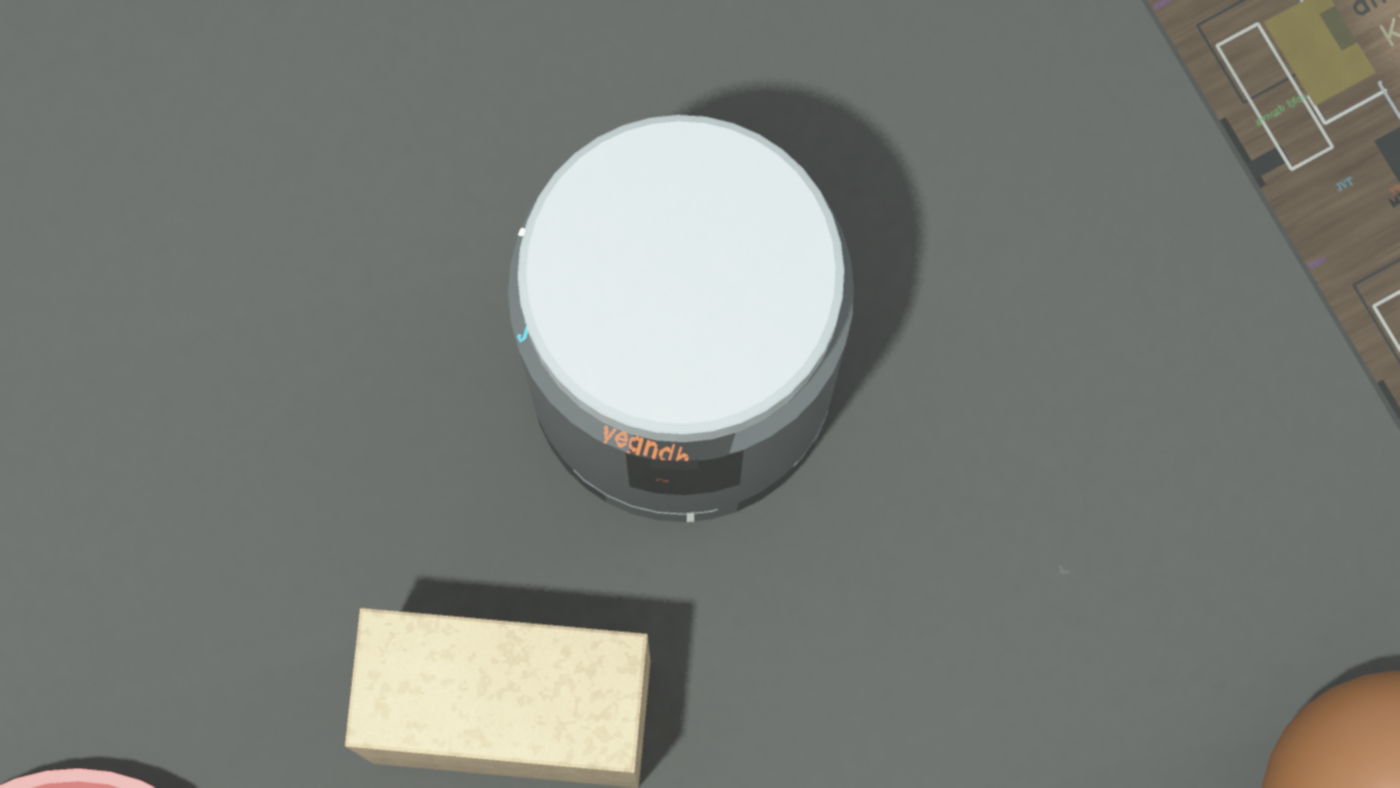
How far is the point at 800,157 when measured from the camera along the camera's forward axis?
831 mm

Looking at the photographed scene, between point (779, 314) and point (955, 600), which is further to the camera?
point (955, 600)

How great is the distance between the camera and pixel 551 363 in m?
0.692

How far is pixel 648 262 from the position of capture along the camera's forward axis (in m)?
0.695

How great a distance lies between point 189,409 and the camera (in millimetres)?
818

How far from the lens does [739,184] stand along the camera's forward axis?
698 mm

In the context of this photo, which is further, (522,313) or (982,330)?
(982,330)

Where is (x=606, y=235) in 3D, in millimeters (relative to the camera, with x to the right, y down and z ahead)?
(-21, -35, 696)

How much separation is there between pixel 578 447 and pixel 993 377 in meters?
0.132

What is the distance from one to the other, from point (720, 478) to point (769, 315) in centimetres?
6.2

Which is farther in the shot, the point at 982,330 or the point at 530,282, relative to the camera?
the point at 982,330

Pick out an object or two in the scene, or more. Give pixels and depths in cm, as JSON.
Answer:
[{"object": "jar", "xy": [681, 316], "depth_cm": 69.3}]

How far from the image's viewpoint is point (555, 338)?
69.2 cm

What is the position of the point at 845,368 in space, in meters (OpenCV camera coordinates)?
(0.038, -0.007, 0.821)

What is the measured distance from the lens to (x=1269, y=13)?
1.620 metres

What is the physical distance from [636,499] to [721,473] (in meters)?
0.050

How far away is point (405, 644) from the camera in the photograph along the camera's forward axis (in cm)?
73.8

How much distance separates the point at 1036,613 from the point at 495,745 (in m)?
0.156
